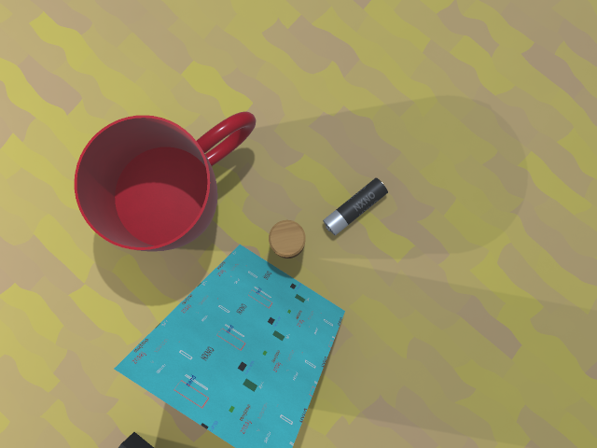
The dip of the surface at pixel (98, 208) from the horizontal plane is 87°.
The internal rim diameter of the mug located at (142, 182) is 81 mm.
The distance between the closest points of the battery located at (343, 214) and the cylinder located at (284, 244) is 16 mm.
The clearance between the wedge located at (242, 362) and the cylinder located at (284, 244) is 8 mm.
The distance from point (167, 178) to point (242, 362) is 182 mm.
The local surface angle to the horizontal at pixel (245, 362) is 68°.
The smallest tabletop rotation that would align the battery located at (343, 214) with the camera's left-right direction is 39°.
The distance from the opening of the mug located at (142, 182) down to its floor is 78 mm.
